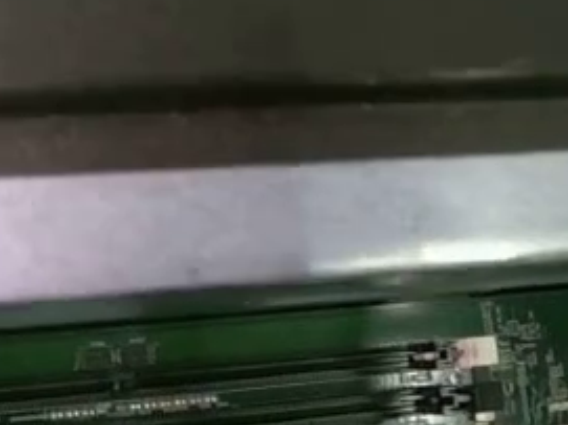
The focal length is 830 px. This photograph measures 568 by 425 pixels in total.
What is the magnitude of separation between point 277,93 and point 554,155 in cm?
1.7

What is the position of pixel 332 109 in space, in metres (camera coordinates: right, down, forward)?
(0.003, -0.006, 0.047)

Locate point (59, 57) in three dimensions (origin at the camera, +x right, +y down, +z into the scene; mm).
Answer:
(-12, -8, 44)

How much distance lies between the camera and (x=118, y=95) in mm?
44

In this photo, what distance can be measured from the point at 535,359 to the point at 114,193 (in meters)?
0.183

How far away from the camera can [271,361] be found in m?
0.193

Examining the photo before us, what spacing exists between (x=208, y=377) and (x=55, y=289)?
151 mm

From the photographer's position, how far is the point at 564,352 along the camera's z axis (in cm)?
21.0

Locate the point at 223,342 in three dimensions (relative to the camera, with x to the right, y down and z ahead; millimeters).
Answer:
(-14, 30, 192)

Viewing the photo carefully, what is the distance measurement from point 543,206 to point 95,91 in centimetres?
2.6

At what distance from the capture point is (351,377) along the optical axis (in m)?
0.195

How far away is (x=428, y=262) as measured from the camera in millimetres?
47

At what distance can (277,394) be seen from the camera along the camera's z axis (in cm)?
19.2

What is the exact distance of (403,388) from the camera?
0.642 ft

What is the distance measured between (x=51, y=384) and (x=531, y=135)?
155 millimetres

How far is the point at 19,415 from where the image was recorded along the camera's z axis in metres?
0.180

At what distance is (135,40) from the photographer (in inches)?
1.75
